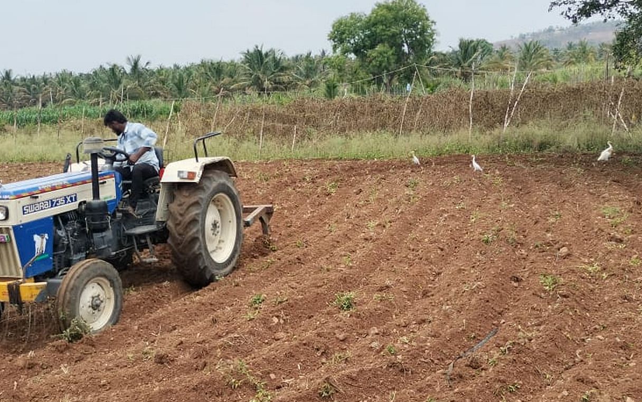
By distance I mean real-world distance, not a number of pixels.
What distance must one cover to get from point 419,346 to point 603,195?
588 cm

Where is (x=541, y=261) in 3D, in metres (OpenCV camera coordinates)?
(2.01, 0.55, 6.91)

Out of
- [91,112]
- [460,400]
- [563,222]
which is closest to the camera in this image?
[460,400]

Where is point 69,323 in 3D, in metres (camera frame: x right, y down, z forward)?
(-1.84, 0.90, 5.28)

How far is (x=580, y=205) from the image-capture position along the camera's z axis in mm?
9299

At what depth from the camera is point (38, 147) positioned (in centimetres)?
1931

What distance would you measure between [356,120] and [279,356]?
50.6 ft

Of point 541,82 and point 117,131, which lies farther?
point 541,82

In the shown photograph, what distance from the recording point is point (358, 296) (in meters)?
6.15

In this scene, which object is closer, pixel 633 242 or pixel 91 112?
pixel 633 242

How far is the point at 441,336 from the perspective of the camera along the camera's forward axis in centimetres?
516

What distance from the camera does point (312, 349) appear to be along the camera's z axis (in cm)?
507

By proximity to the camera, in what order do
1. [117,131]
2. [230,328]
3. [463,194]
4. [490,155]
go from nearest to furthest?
[230,328] < [117,131] < [463,194] < [490,155]

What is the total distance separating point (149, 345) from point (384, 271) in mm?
2418

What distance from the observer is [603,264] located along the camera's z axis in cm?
674

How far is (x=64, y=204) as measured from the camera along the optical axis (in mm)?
5852

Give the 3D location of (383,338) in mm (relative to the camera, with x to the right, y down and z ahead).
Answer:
(440, 975, 5237)

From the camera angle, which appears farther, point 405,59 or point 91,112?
point 405,59

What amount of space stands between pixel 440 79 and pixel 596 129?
14.4 m

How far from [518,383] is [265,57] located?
3507cm

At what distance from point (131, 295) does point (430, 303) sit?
2607mm

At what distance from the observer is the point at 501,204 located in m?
9.55

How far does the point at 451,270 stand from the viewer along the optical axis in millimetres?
6760
